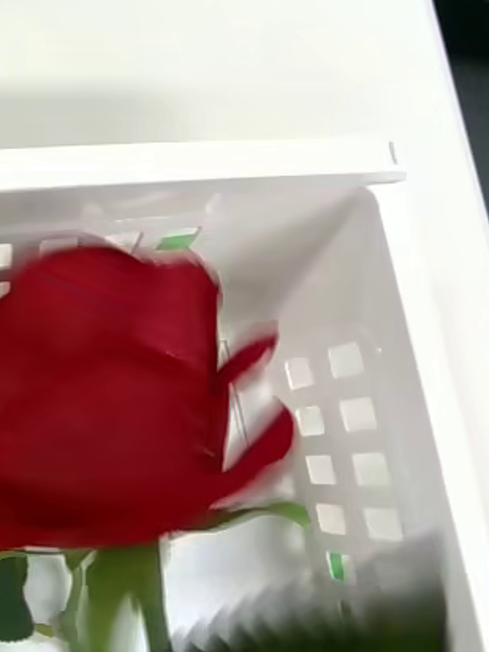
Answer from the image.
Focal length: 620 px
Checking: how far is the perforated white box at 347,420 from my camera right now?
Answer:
I'd say 29.5cm.
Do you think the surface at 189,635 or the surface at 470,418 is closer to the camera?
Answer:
The surface at 189,635, it seems.
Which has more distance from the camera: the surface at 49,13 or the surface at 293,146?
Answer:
The surface at 49,13 is more distant.
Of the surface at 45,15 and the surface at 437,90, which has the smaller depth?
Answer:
Pretty sure it's the surface at 45,15.
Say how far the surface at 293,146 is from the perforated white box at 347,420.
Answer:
About 12.8cm, straight-line.
